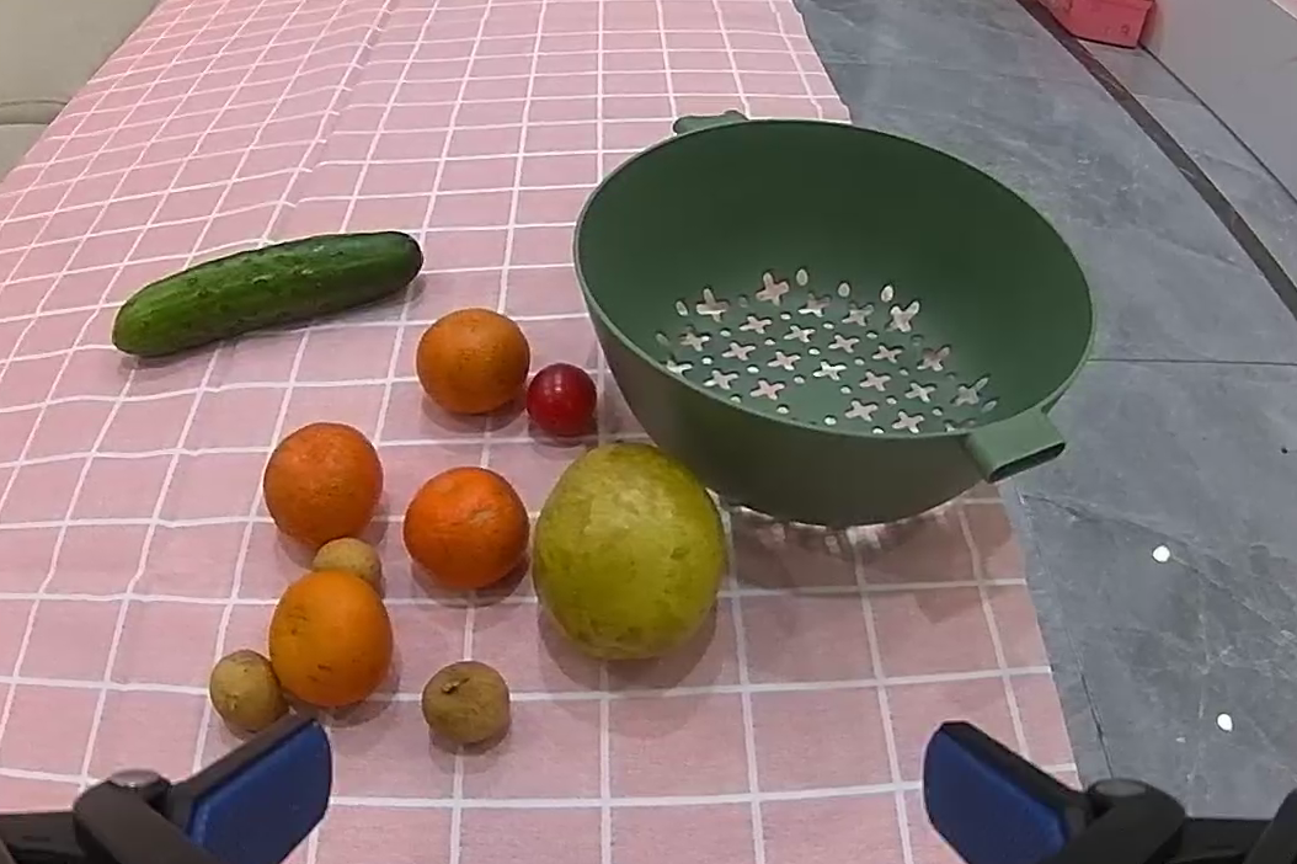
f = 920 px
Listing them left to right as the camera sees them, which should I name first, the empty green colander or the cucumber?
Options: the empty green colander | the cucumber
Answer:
the cucumber
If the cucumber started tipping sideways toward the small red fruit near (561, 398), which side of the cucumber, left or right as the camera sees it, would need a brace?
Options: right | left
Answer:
right
